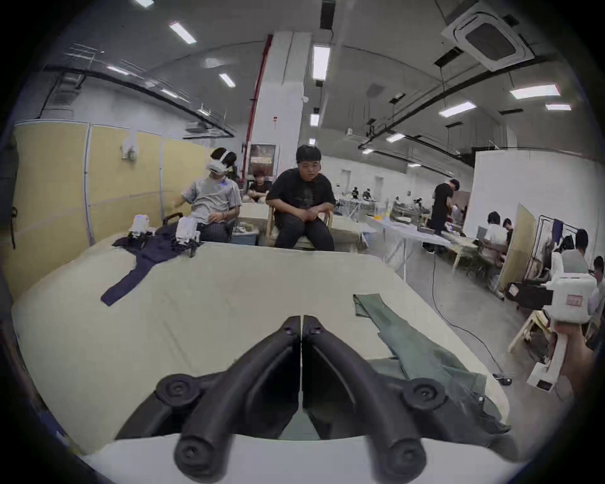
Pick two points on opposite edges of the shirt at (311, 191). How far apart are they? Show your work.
True size ≈ 54.6 cm
Endpoints: (274, 182), (334, 197)
Size in the image = √((334 - 274)² + (197 - 182)²) = 62 px
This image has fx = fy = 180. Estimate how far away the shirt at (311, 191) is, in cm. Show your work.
Distance from the camera = focal length × true size / size in the image = 180 × 54.6 / 62 = 158.5 cm
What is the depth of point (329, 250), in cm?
142.0
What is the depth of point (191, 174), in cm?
214.3
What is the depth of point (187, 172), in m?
2.031
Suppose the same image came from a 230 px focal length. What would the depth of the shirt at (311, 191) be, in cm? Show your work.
Distance from the camera = focal length × true size / size in the image = 230 × 54.6 / 62 = 202.5 cm
